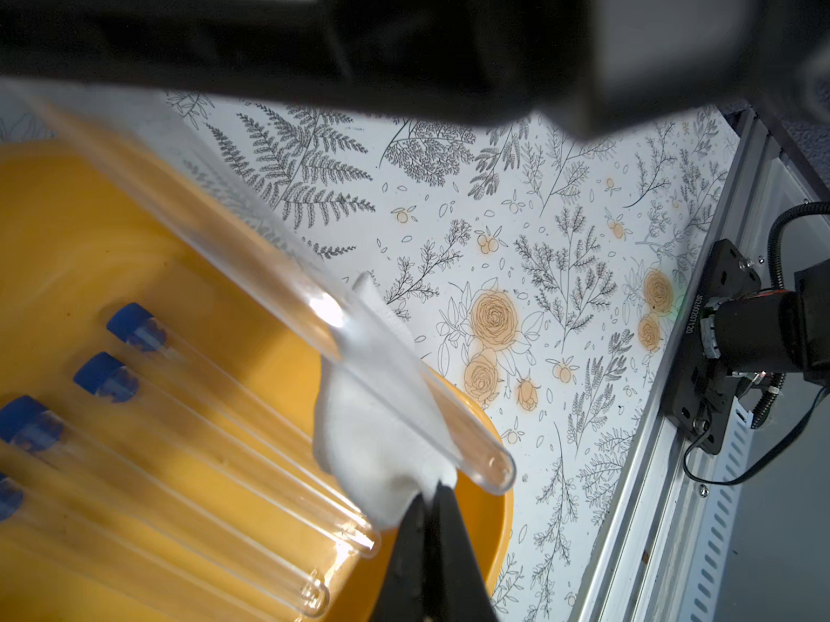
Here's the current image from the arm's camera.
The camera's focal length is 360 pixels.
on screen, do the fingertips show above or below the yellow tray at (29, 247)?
below

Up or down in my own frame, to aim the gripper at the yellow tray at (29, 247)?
up

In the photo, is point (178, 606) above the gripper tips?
no

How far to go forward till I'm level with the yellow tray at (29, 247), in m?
0.078

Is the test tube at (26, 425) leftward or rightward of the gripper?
left

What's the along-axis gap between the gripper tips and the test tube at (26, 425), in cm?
4.4

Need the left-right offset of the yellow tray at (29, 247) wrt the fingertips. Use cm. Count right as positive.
-16.0

